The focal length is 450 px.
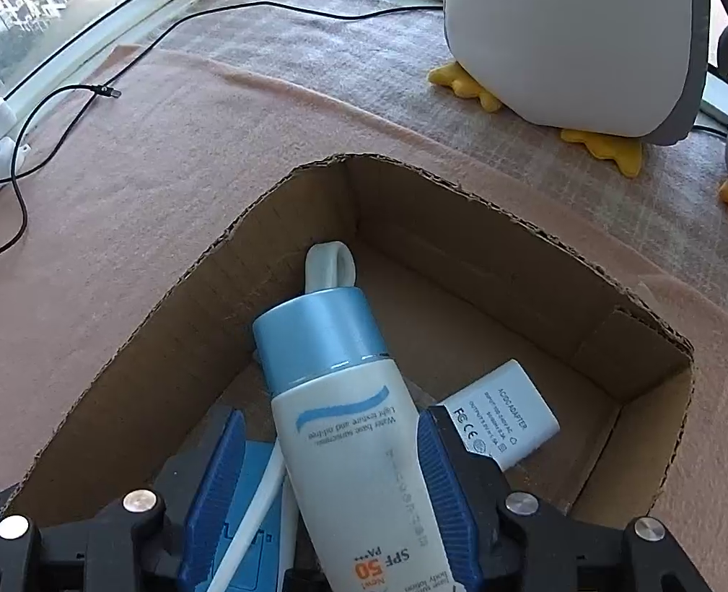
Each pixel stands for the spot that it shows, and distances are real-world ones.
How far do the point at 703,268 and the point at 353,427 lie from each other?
0.712 ft

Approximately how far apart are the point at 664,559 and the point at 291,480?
0.12m

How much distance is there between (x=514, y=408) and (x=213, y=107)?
0.28 m

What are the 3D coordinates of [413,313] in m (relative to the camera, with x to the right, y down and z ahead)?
(0.022, 0.008, 0.200)

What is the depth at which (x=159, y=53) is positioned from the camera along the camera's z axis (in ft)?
1.17

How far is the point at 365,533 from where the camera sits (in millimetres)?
120

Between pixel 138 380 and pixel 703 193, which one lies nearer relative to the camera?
pixel 138 380

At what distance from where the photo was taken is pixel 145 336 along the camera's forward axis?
0.486ft

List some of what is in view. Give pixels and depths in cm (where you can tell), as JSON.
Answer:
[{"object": "blue cap", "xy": [320, 338], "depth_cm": 14.3}, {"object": "blue phone stand", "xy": [249, 566]}, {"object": "white adapter", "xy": [509, 415], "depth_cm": 15.0}, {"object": "open cardboard box", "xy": [520, 282], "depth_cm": 16.8}, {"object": "pale long-handled massager", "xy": [327, 263], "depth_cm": 18.8}]

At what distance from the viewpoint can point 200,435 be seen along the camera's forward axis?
0.19 meters

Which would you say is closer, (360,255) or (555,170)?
(360,255)

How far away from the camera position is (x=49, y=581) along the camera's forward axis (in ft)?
0.18

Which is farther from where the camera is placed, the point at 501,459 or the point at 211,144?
the point at 211,144

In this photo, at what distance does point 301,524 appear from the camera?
0.501 ft

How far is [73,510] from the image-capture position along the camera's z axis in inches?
5.74

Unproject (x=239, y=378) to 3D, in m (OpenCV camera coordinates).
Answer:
(-0.057, 0.038, 0.197)

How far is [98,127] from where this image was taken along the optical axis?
12.34 inches

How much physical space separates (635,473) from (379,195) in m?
0.15
